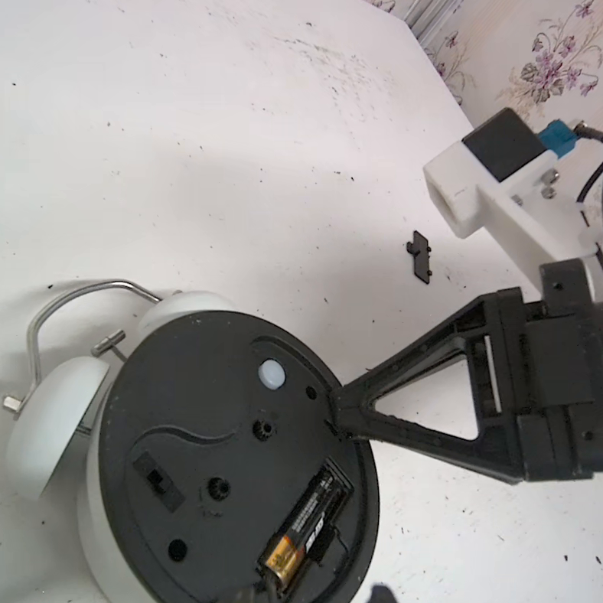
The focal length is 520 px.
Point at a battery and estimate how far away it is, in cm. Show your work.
Position in the image: (310, 520)
Opposite edges: (275, 577), (344, 474)
Apparent size = √((344 − 275)² + (577 − 474)²) = 124 px
Real size ≈ 4.8 cm
Depth = focal length × real size ÷ apparent size = 520 × 4.8 ÷ 124 = 20.1 cm
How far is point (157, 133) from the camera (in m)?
0.330
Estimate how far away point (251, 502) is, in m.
0.184
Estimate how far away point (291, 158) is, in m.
0.409
